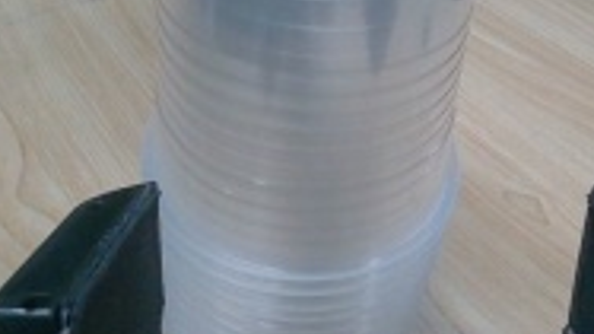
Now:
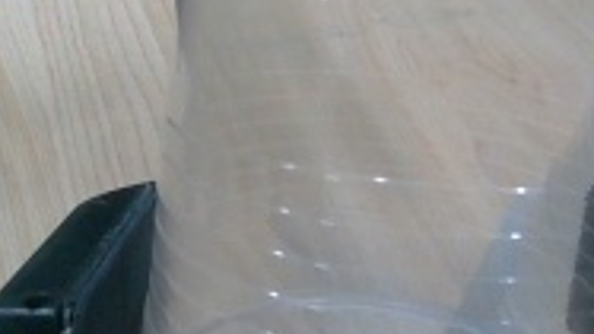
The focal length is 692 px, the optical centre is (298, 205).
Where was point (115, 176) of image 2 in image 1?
out of view
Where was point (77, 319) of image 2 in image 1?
on the gripper
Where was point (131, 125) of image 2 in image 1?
out of view
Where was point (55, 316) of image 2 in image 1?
on the gripper
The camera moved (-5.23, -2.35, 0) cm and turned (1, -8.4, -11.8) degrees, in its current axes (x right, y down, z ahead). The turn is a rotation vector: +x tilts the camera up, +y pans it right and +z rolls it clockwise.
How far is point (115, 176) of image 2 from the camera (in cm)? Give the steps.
In image 1: out of view, so can't triangulate
Depth by eye ≈ 27.8 cm
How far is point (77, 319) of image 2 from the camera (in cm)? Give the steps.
In image 1: it moves with the camera, so can't triangulate
Depth by eye ≈ 7.3 cm
